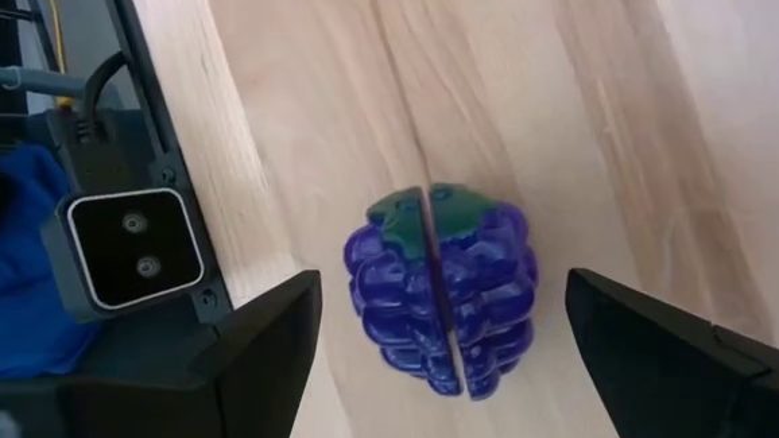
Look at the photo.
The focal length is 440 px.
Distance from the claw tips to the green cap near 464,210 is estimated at 0.8 in.
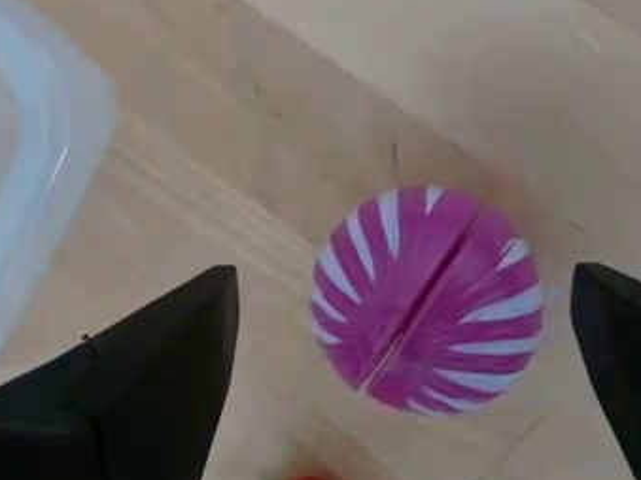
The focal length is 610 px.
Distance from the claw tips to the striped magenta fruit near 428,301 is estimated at 1.0 in.
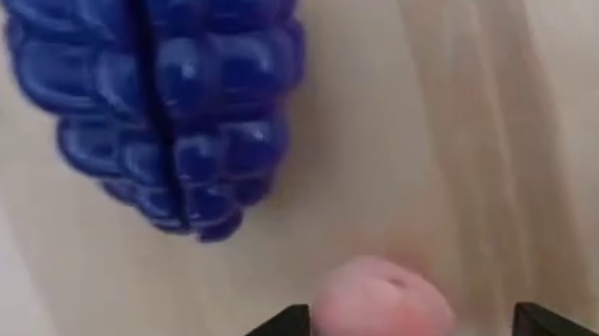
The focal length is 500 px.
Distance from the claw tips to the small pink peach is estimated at 0.4 in.
